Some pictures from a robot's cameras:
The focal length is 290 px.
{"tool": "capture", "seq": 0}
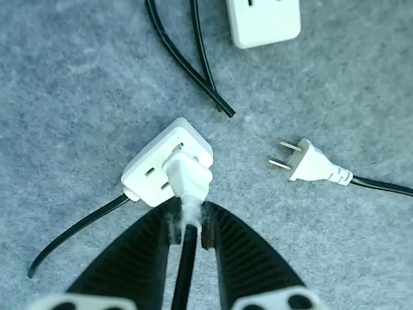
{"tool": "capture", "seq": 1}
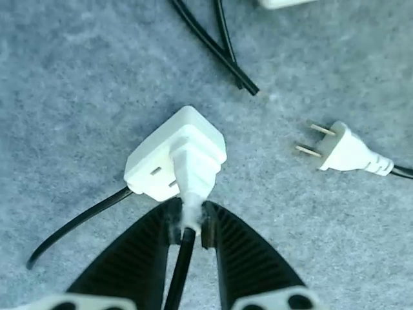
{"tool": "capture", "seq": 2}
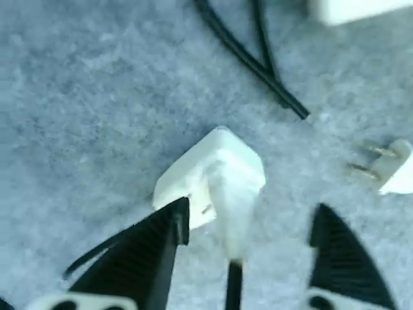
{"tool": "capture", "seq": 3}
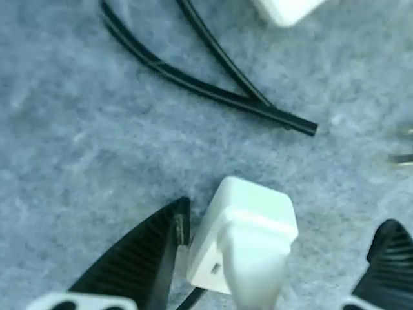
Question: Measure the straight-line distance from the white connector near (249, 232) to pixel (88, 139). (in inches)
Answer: ~2.5 in.

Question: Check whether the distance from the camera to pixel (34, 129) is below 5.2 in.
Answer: Yes.

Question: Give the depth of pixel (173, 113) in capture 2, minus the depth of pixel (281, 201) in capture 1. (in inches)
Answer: -1.7 in.

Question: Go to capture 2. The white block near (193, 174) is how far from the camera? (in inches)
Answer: ~4.8 in.

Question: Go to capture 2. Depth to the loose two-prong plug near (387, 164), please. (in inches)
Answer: ~4.9 in.

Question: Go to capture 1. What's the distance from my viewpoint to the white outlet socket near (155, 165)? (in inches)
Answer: ~5.5 in.

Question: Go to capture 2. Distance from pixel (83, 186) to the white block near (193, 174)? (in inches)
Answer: ~2.8 in.

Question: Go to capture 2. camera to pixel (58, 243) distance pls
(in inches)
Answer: ~7.4 in.

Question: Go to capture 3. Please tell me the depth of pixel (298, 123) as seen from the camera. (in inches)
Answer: ~3.5 in.

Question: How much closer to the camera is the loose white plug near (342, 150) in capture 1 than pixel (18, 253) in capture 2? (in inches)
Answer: 2.5 in.

